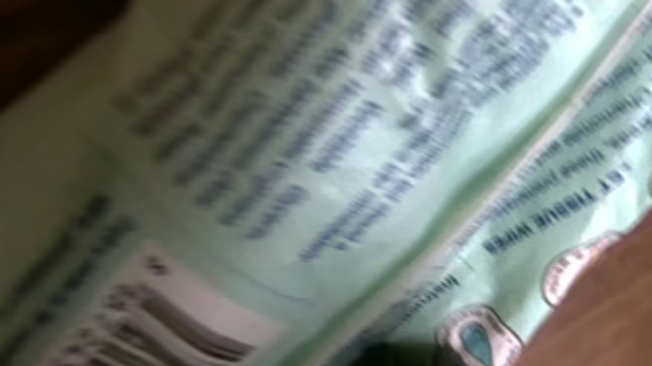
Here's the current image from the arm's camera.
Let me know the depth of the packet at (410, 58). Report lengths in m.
0.061m
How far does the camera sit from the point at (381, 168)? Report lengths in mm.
66mm
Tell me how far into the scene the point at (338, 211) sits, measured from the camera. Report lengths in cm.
6.7cm
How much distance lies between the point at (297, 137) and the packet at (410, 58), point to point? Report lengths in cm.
1.3cm
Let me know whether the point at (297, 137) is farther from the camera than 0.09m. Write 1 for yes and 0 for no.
0
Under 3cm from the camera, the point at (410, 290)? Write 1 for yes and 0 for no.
0
